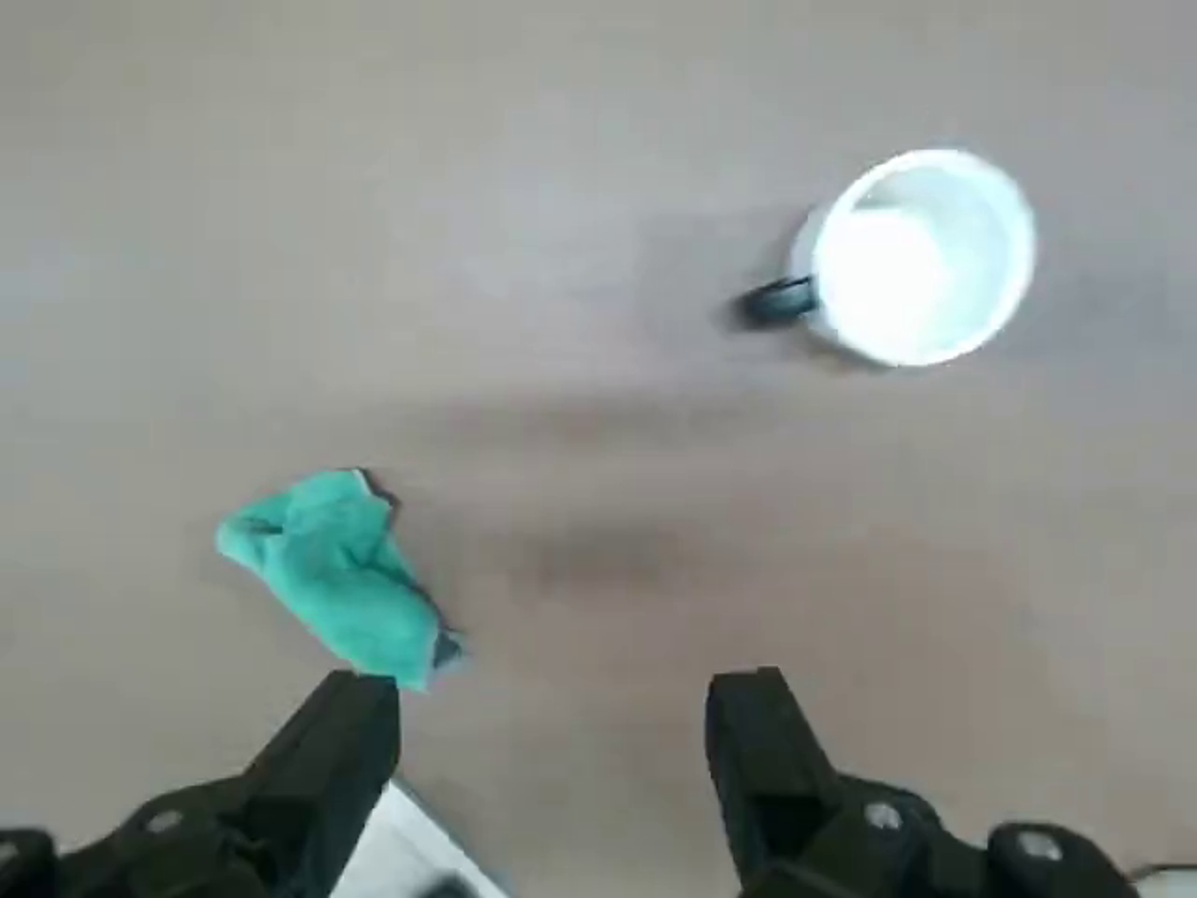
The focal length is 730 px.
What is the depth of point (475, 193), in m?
0.400
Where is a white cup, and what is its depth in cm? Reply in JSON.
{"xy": [911, 266], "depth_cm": 39.3}
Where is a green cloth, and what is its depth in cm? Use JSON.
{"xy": [318, 541], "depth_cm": 41.2}
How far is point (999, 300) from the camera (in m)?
0.333
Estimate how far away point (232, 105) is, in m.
0.392
